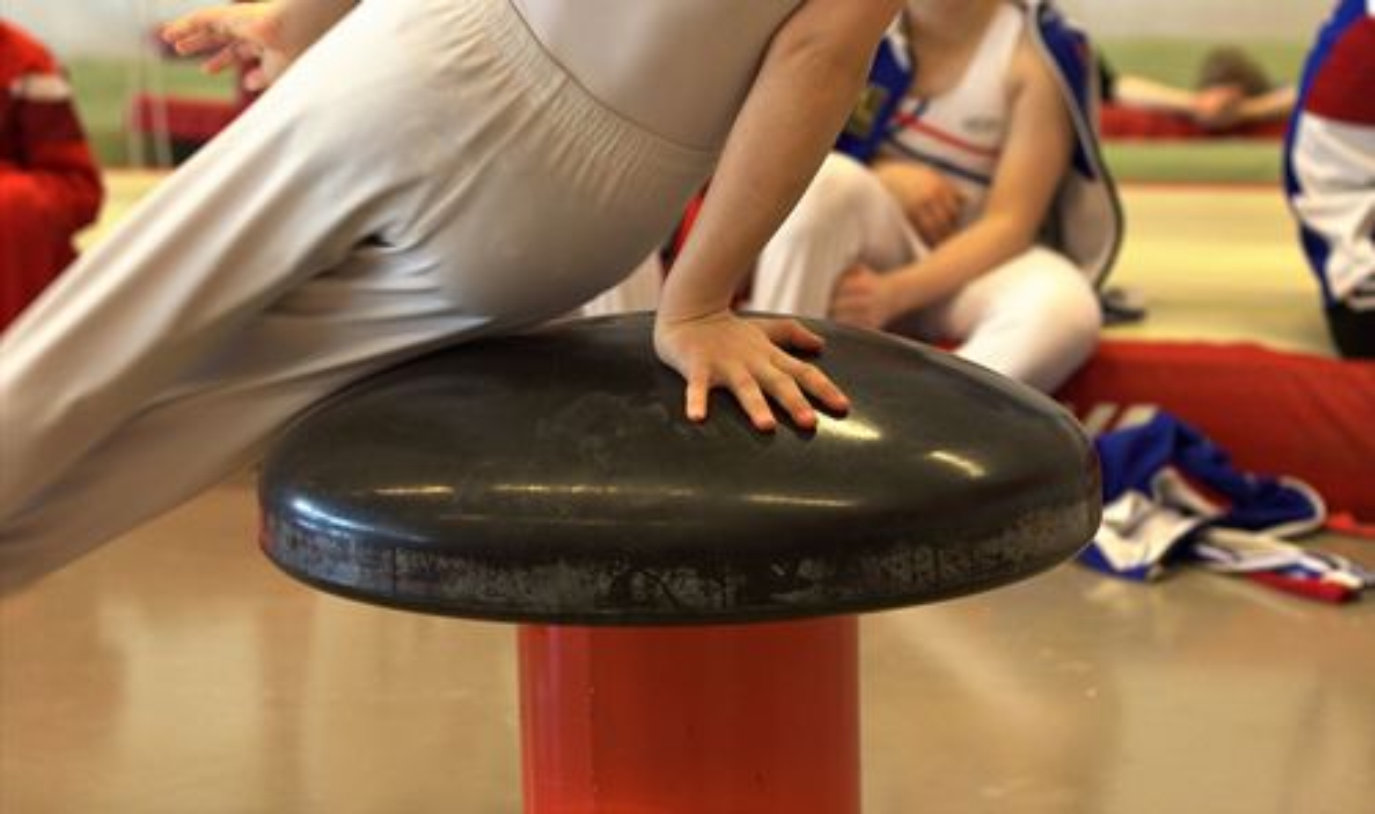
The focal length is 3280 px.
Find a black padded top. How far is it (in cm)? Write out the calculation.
Position in the image: (672, 488)
Edges: (259, 488), (1093, 479)
Apparent size = sqrt((1093 - 259)^2 + (488 - 479)^2) = 834 px
Physical size: about 60.0 cm
Depth = focal length * physical size / apparent size = 3280 * 60.0 / 834 = 236.0 cm
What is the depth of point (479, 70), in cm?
246.6
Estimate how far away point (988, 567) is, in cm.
236.7
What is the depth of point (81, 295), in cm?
247.5
